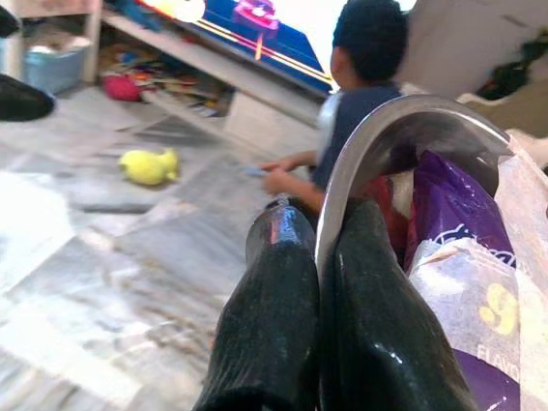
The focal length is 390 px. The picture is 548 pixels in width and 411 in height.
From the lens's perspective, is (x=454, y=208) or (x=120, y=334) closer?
(x=454, y=208)

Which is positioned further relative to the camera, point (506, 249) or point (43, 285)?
point (43, 285)

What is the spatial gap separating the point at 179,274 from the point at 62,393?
396mm

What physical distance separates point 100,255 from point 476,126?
1077 millimetres

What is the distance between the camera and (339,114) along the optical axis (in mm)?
853

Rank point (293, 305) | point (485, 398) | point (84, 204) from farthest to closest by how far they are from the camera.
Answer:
point (84, 204) > point (485, 398) > point (293, 305)

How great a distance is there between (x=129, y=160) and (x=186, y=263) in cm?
41.6

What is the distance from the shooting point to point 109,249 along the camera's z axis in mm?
1082

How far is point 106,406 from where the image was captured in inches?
31.77

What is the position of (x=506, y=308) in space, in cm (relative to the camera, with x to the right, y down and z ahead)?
(6.2, 2.8, 10.3)

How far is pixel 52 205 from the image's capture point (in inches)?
44.02

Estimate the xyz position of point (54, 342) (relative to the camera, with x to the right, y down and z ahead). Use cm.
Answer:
(-47.7, 29.8, 86.1)

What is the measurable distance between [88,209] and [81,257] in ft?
0.590

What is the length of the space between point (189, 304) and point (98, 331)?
23.1cm

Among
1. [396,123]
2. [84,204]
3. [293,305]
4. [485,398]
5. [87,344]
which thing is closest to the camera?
[293,305]

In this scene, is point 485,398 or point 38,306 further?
point 38,306

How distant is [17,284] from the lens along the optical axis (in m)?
0.922

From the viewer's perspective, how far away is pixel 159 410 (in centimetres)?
83.7

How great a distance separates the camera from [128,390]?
2.766ft

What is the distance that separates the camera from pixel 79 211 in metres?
1.140

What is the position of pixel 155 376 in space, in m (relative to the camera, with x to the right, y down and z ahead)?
(-0.266, 0.384, 0.882)

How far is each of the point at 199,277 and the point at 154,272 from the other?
0.126 meters

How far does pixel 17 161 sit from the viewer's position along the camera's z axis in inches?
46.61
